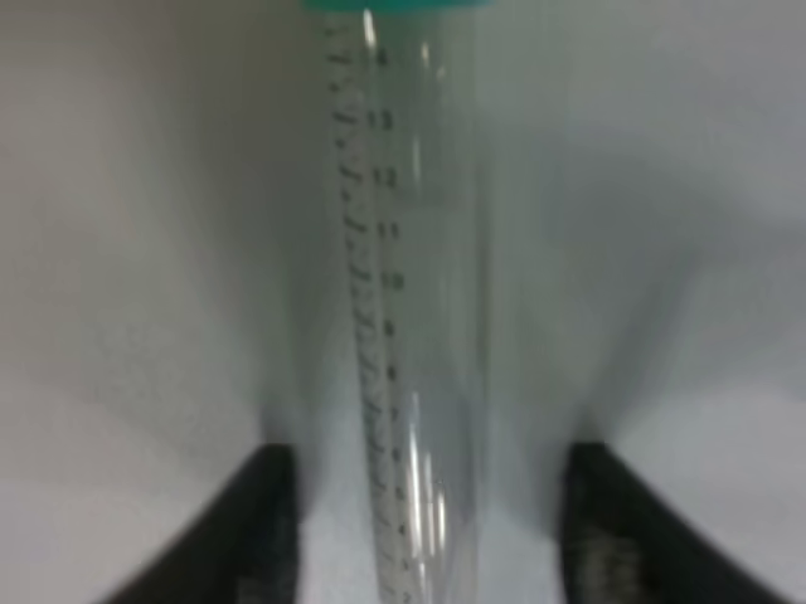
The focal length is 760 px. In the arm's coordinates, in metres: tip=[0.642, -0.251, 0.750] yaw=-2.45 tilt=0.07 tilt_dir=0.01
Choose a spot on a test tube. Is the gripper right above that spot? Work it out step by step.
Test tube: pixel (403, 315)
Spot straight below the gripper: (421, 486)
Gap right in the image ≈ -0.003 m
Gap up in the image ≈ 0.029 m
Image right, in the arm's axes = (cos(yaw), sin(yaw)) = (cos(-2.45), sin(-2.45)) = (-0.770, -0.638)
Image up, in the arm's axes = (-sin(yaw), cos(yaw)) = (0.638, -0.770)
Move = gap right · image right + gap up · image up = -0.003 · (-0.770, -0.638) + 0.029 · (0.638, -0.770) = (0.021, -0.020) m
Target = tip + move = (0.642, -0.251) + (0.021, -0.020) = (0.663, -0.271) m
Distance to move = √(0.021² + (-0.020)²) = 0.029 m
Lined up (within 0.02 m)? 0.029 ≥ 0.02, so no
